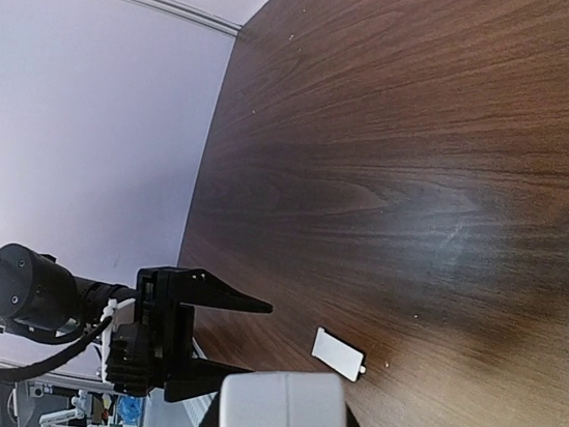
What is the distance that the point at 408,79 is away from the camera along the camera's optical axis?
0.269 metres

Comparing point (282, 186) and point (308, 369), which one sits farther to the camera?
point (282, 186)

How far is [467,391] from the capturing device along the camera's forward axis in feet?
0.554

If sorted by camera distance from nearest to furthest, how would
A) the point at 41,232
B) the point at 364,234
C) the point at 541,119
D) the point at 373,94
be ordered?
the point at 541,119, the point at 364,234, the point at 373,94, the point at 41,232

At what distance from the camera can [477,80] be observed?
207 millimetres

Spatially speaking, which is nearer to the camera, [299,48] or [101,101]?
[299,48]

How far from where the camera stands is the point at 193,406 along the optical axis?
1.717 feet

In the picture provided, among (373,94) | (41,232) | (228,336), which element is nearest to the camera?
(373,94)

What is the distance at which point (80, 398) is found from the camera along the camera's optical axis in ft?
3.667

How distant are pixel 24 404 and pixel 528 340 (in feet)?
3.862

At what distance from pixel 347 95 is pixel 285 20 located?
30.5 cm

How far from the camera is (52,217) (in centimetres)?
70.5

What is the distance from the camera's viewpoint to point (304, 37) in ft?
1.534

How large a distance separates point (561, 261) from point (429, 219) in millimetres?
99

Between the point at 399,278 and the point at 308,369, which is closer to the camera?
the point at 399,278

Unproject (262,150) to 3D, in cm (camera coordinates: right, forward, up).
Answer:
(-3.1, 50.2, 9.0)

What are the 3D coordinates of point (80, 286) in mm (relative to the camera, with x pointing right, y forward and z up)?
(-169, 255, -62)

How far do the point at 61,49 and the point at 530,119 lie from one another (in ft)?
3.026

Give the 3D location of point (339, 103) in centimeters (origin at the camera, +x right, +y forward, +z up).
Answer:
(5.8, 35.4, 11.5)

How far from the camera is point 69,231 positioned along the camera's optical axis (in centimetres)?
72.8

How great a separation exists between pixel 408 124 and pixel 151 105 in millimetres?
709

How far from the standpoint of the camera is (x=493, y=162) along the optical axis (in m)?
0.189

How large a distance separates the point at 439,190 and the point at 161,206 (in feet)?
2.380
